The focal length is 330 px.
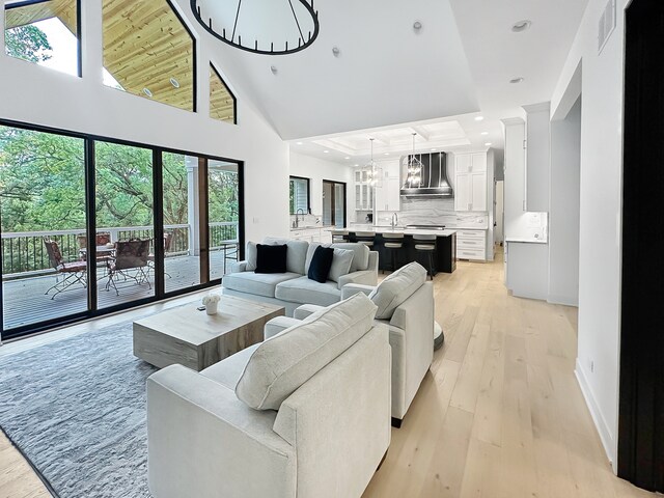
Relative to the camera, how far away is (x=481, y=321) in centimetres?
397

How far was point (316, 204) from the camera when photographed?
9781 millimetres

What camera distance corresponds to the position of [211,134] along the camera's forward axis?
18.1ft

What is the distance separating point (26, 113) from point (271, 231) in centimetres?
420

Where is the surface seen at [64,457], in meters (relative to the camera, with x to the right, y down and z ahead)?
(-1.43, 1.11, 1.79)

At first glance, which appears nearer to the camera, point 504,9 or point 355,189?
point 504,9

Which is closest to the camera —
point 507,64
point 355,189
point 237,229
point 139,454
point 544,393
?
point 139,454

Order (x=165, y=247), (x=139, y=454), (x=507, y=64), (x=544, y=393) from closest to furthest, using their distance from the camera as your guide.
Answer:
(x=139, y=454) → (x=544, y=393) → (x=507, y=64) → (x=165, y=247)

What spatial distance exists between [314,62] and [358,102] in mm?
954

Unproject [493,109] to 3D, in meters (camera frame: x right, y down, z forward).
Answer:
(2.45, -2.12, 5.09)

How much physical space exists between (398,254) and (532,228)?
8.26 feet

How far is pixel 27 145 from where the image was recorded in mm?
3564

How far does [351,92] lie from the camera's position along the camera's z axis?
217 inches

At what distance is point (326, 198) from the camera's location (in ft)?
34.8

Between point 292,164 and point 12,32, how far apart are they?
5869 millimetres

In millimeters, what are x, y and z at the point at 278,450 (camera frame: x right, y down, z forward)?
(-159, 600, 996)

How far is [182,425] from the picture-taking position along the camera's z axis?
49.3 inches

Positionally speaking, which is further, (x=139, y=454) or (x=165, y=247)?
(x=165, y=247)

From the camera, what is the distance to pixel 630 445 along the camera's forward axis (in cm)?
161

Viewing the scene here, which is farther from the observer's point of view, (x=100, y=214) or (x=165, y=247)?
(x=165, y=247)

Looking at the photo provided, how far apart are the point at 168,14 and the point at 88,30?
1.39 meters

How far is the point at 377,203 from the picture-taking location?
1020 centimetres

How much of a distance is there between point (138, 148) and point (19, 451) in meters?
3.81
